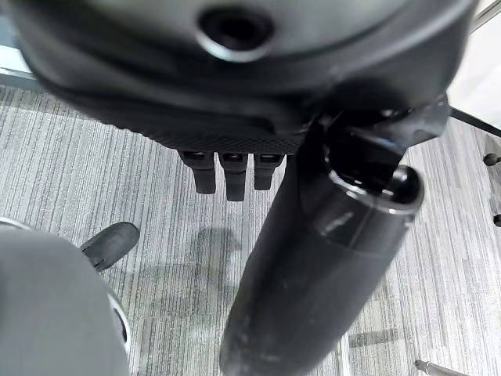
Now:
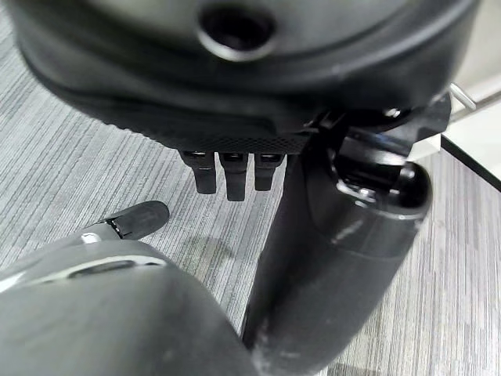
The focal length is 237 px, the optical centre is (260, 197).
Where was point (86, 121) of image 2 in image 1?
[52, 191]
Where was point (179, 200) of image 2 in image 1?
[170, 237]
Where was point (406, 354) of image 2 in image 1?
[416, 304]
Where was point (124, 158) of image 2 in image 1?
[103, 215]
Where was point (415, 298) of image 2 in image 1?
[412, 251]
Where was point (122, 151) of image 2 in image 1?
[98, 209]
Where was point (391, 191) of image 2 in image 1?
on the gripper
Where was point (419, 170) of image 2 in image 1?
on the gripper
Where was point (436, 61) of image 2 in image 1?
on the gripper
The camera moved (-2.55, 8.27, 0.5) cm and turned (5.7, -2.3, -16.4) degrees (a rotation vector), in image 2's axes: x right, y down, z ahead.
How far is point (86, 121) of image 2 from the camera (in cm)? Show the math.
Same point in image 1: (52, 191)
Lens distortion: small
With the camera's turn undone = (52, 191) rotated by (-5.7, 2.3, 16.4) degrees = (76, 159)
Shift in y = 159 - 121 = 38 px
Pixels from centre = 159 - 197 = -38 px
Depth = (focal length * move down - pixels from centre * move ahead) / shift = (237 * 8.27 - (-38) * 0.5) / 38 = (1959.99 - (-19)) / 38 = 1978.99 / 38 = 52.1 cm
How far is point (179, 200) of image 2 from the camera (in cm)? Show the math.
Same point in image 1: (170, 237)
Lens distortion: small
With the camera's turn undone = (170, 237) rotated by (-5.7, 2.3, 16.4) degrees = (168, 235)
Shift in y = 235 - 200 = 35 px
Pixels from centre = 235 - 197 = 38 px
Depth = (focal length * move down - pixels from centre * move ahead) / shift = (237 * 8.27 - 38 * 0.5) / 35 = (1959.99 - 19) / 35 = 1940.99 / 35 = 55.5 cm
